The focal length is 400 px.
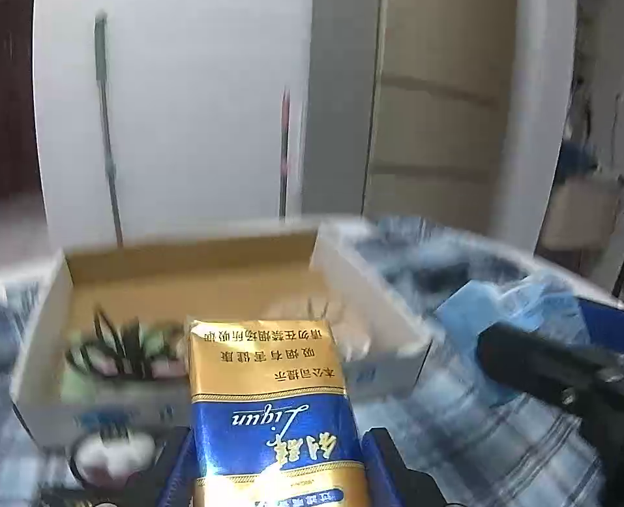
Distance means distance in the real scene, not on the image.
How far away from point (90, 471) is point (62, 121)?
131.3 centimetres

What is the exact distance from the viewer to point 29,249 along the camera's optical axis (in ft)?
7.13

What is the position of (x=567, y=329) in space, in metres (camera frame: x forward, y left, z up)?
(0.142, -0.108, -0.026)

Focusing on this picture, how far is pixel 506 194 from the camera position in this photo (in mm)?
1509

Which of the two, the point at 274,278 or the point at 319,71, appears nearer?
the point at 274,278

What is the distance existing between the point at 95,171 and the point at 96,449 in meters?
1.29

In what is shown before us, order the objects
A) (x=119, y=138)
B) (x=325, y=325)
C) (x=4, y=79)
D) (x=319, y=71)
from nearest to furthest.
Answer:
1. (x=325, y=325)
2. (x=119, y=138)
3. (x=319, y=71)
4. (x=4, y=79)

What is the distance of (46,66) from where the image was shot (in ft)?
3.27

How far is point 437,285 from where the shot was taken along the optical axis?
1.248ft

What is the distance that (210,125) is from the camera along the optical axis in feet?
4.35

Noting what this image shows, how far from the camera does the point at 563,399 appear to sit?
3.58 inches

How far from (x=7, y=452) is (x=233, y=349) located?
16.8 cm

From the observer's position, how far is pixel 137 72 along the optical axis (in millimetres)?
1150

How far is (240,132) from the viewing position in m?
1.38

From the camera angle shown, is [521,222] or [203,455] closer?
[203,455]

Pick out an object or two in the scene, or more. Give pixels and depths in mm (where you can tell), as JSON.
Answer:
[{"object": "white fluffy hair tie", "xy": [115, 454]}, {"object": "open cardboard box", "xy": [366, 291], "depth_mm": 310}]

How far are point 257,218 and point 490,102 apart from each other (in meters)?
0.95

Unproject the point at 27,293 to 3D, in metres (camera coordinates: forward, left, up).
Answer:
(0.306, 0.265, -0.026)
